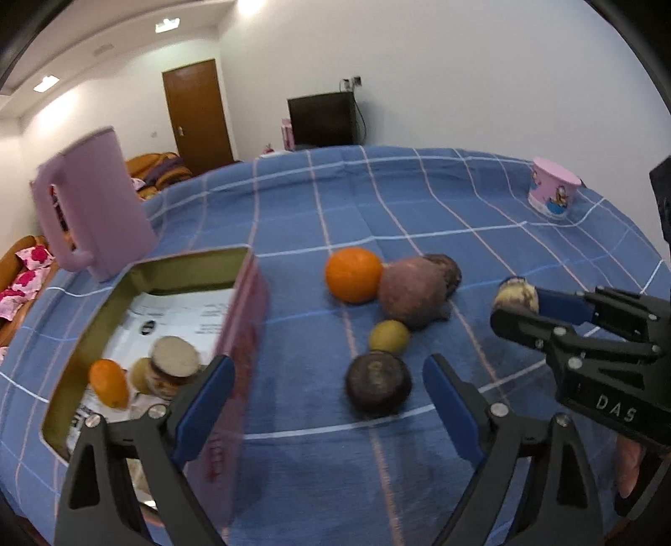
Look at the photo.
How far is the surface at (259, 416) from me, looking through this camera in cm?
13.9
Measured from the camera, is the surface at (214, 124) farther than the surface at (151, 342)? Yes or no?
yes
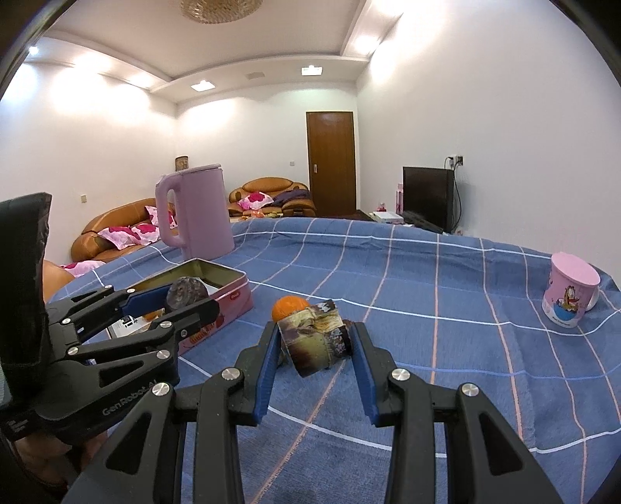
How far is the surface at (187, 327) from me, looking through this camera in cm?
12.9
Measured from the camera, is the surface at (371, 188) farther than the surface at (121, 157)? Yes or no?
yes
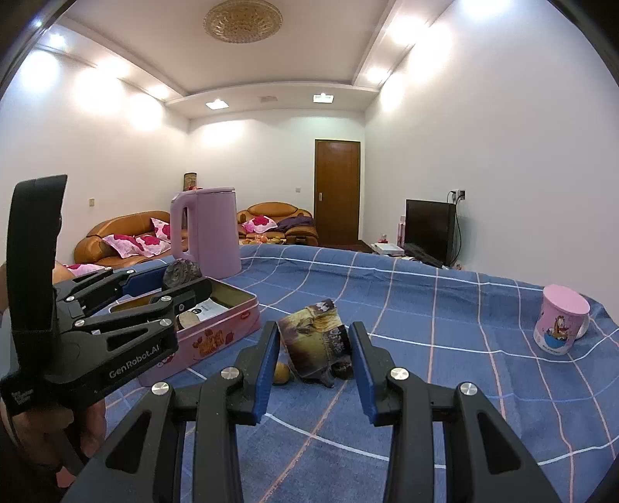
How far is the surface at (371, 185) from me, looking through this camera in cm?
388.4
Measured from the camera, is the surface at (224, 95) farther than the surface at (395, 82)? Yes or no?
yes
